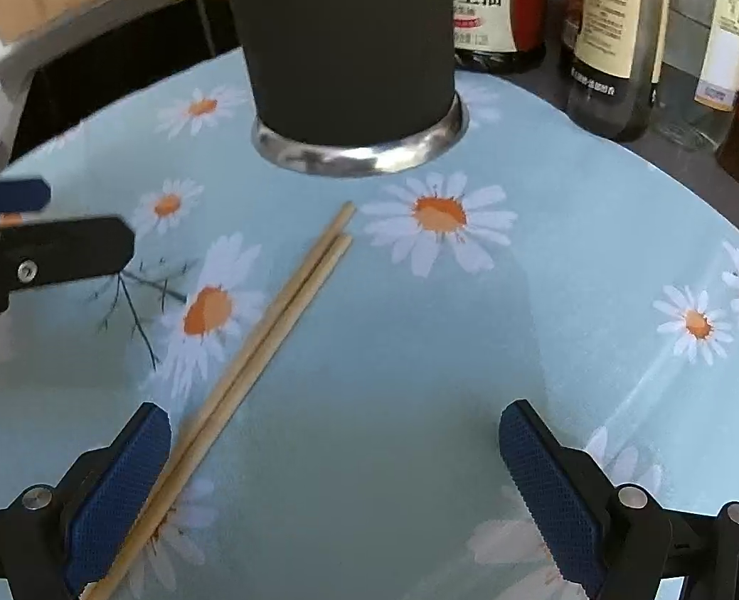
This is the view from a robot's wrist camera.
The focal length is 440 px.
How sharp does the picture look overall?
It is a little soft and grainy, but the main objects are still clear.
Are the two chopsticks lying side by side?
Yes, side by side
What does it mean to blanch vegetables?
Boil briefly, then cool in ice water
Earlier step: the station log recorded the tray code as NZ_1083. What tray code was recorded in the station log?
NZ_1083
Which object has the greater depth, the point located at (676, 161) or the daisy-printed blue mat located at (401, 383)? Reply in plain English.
Between the point located at (676, 161) and the daisy-printed blue mat located at (401, 383), the object deeper in the scene is the point located at (676, 161).
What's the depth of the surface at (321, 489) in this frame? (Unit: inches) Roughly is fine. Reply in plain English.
From where the picture was taken, the surface at (321, 489) is about 4 inches away.
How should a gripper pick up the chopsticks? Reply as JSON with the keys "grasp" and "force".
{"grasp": "close across both sticks near the middle", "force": "gentle but firm"}
